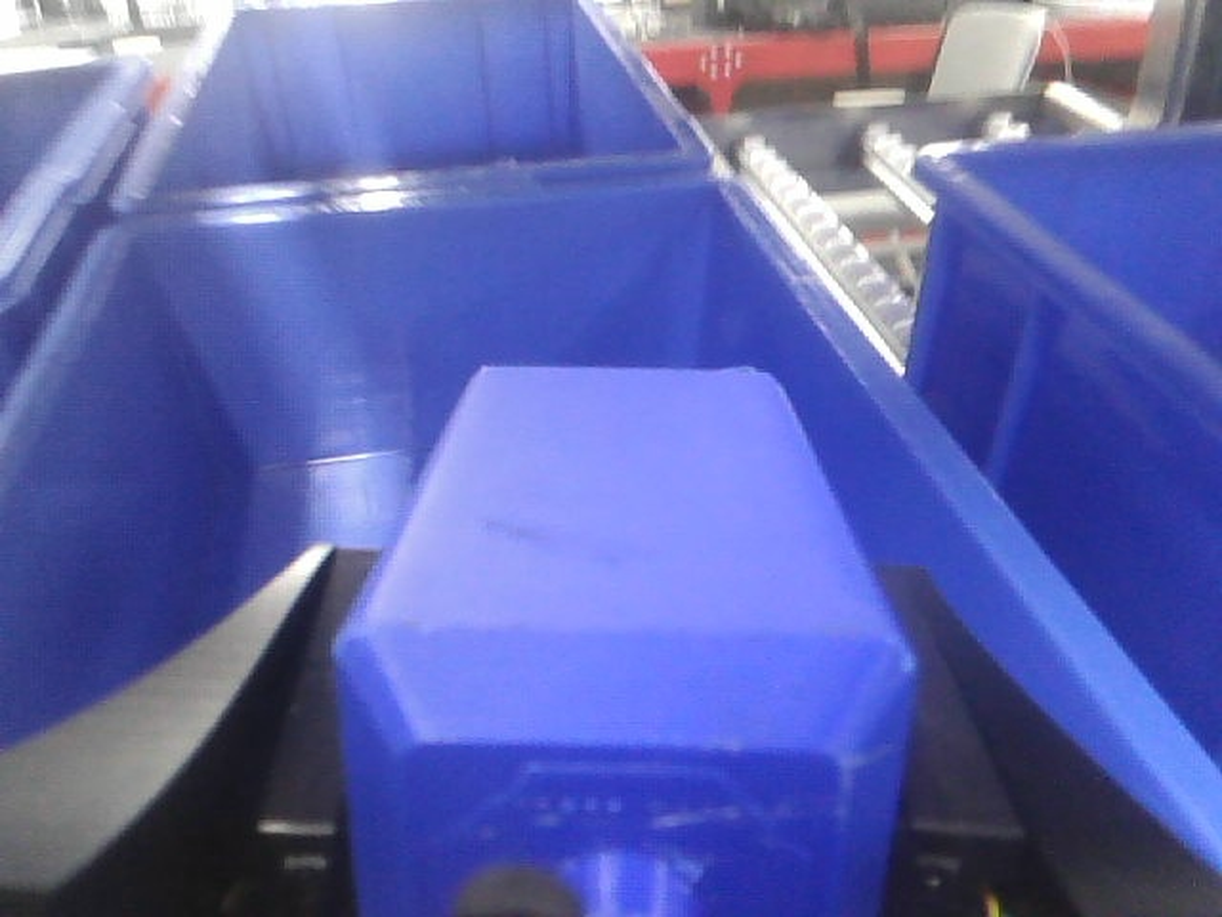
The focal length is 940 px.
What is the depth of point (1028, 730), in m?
0.084
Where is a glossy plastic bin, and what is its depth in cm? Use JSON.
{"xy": [291, 100], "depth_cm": 88.4}
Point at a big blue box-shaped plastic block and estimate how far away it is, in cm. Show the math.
Location: (621, 644)
Edges: (338, 642), (904, 642)
Span in pixels = 904 − 338 = 566 px
Physical span ≈ 4.3 cm
Distance = focal length × physical span ÷ span in pixels = 940 × 4.3 ÷ 566 = 7.1 cm
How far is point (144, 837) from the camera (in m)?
0.064
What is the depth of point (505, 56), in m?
0.894
